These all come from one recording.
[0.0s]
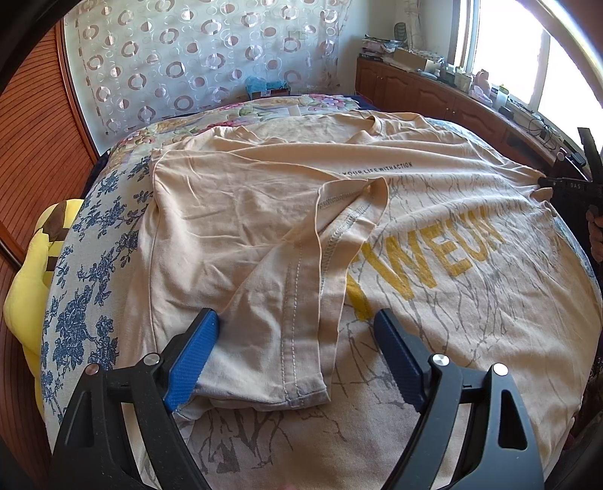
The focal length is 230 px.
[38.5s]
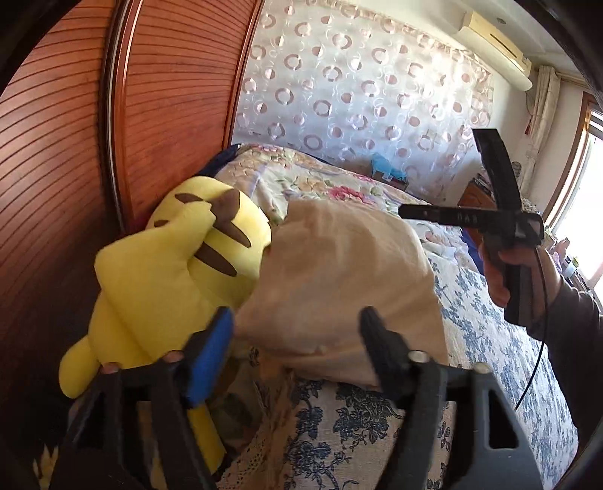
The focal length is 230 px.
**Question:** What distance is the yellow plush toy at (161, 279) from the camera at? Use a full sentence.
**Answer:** Along the camera's viewing axis, the yellow plush toy at (161, 279) is 20.8 cm out.

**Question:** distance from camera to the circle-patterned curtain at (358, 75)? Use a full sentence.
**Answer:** Judging by eye, the circle-patterned curtain at (358, 75) is 134.0 cm from the camera.

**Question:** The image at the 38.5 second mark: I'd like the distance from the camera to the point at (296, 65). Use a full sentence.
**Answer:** From where the picture was taken, the point at (296, 65) is about 134.3 cm away.

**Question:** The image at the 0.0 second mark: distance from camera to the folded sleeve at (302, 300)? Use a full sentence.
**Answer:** The distance between the lens and the folded sleeve at (302, 300) is 11.1 cm.

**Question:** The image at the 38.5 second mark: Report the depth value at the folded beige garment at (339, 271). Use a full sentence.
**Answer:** Looking through the camera, the folded beige garment at (339, 271) is about 15.8 cm away.

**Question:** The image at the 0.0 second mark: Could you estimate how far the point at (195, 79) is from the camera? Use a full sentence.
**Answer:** The distance from the camera to the point at (195, 79) is 127.4 cm.

